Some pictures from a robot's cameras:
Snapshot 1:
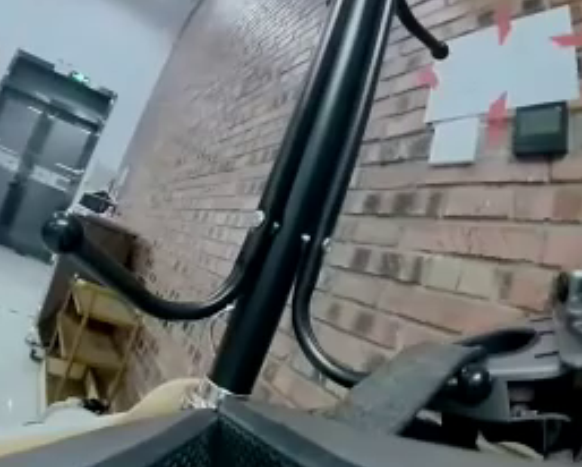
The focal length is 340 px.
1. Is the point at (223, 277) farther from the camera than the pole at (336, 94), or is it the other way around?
the point at (223, 277)
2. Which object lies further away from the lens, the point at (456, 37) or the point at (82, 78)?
the point at (82, 78)
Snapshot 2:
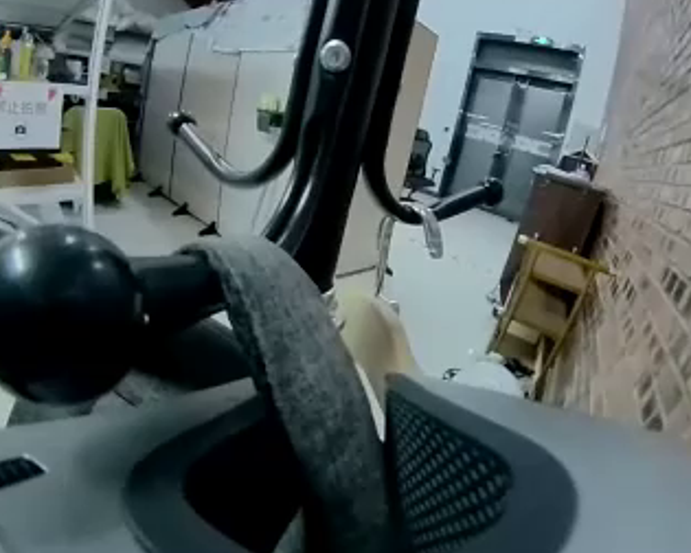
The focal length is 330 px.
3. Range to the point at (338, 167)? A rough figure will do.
14 cm
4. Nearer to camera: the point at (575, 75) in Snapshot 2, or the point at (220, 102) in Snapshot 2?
the point at (220, 102) in Snapshot 2
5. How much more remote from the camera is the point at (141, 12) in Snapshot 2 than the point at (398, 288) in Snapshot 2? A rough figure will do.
37 cm
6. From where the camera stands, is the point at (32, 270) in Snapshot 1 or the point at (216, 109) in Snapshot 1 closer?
the point at (216, 109) in Snapshot 1
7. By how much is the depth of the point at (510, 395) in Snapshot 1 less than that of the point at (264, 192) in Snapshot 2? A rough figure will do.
167 cm
